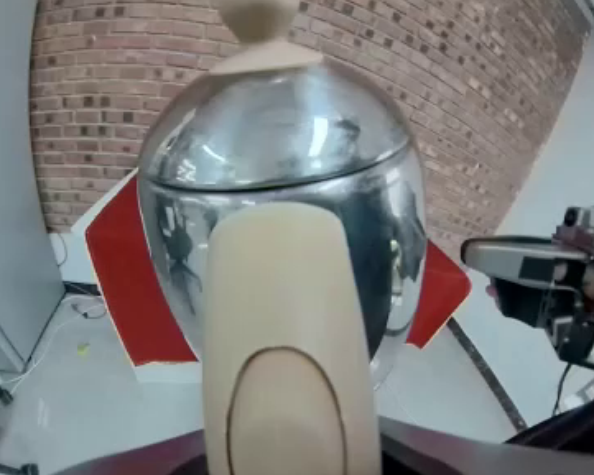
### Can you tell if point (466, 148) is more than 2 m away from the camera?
no

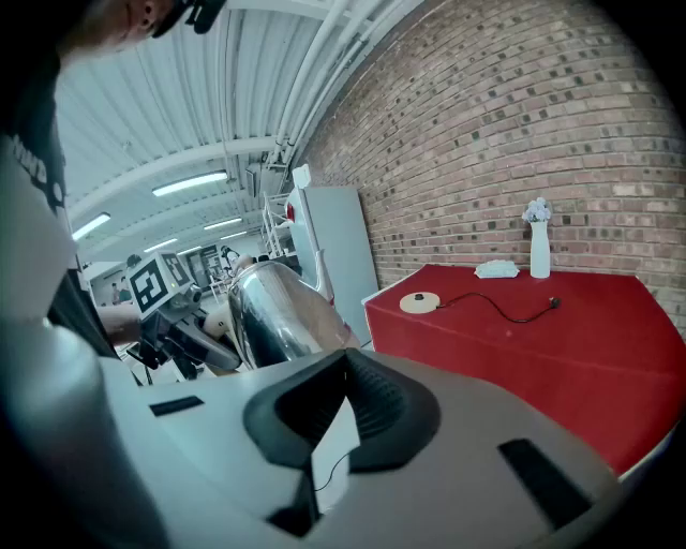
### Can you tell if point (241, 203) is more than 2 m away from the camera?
yes

